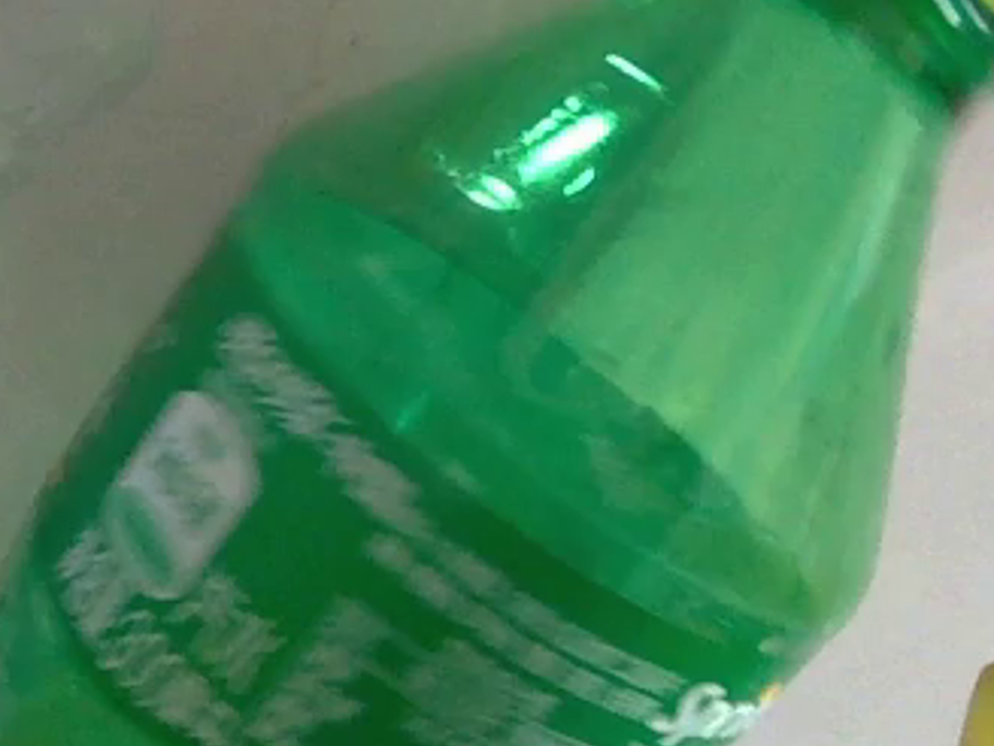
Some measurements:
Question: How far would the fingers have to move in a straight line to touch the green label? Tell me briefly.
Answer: 2.1 centimeters away.

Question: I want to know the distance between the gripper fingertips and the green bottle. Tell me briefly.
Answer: About 2.8 centimeters.

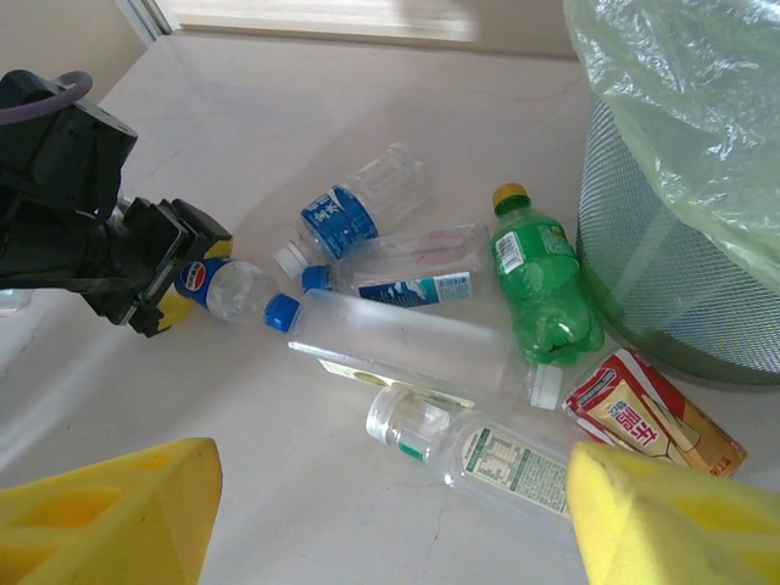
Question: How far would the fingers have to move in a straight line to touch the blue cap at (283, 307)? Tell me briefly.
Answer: 32.8 centimeters away.

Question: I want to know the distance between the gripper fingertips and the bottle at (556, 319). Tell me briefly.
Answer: About 27.1 centimeters.

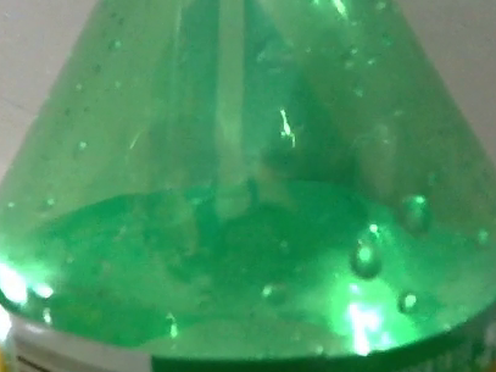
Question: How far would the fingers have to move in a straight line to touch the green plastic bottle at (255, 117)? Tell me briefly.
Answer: 4.7 centimeters away.

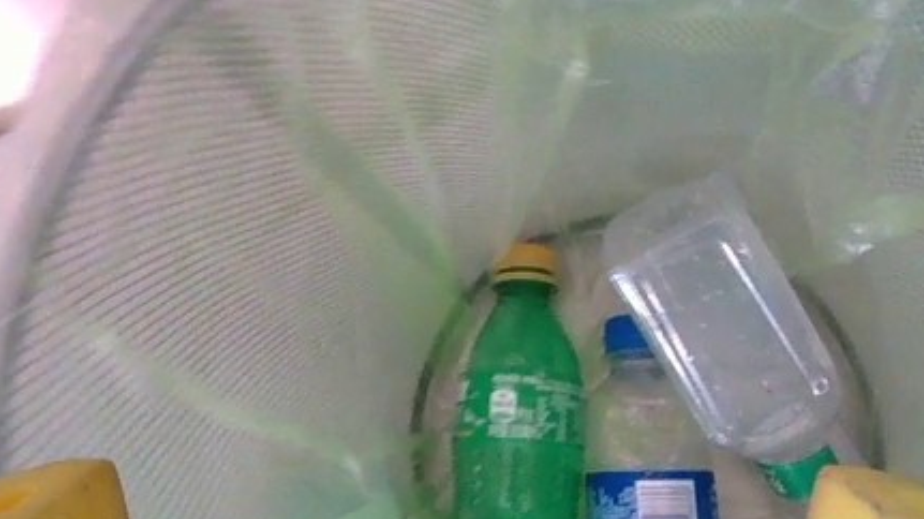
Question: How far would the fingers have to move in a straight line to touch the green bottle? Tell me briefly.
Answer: 27.1 centimeters away.

